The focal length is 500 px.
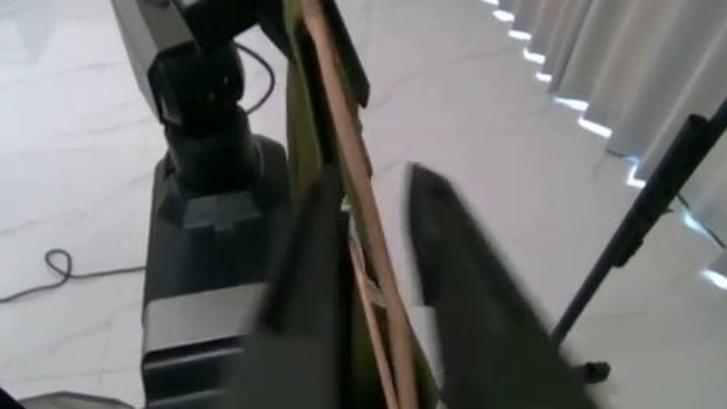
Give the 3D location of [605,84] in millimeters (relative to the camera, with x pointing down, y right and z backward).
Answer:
(-435, 869, -1840)

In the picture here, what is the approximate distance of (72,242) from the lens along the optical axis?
1311mm

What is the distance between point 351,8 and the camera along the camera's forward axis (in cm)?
250.0

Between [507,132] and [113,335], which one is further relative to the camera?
[507,132]

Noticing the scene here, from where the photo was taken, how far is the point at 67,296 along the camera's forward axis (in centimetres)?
119.6

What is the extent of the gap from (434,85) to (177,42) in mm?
1744

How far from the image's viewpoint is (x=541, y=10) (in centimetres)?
217.0

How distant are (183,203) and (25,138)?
1.464 meters

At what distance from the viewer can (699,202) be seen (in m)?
1.592

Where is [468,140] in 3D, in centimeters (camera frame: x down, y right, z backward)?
(-23.2, 37.3, -181.3)

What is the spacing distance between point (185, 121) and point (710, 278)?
1.542 meters

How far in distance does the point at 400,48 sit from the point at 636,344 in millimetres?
1508

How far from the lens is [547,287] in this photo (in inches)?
54.79

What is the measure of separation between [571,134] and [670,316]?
0.772 meters

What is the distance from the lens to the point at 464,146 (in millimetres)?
1790

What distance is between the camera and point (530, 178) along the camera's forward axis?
5.560ft

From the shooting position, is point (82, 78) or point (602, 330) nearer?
point (602, 330)

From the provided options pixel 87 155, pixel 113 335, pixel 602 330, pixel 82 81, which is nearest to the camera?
pixel 113 335

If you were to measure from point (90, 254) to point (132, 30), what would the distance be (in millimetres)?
1075

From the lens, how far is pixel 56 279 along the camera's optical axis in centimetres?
122.6

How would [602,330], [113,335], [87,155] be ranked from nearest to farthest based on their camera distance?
[113,335] → [602,330] → [87,155]

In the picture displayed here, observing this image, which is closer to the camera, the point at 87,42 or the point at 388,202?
the point at 388,202

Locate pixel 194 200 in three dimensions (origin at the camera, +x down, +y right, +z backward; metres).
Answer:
(-0.004, -0.177, -0.513)
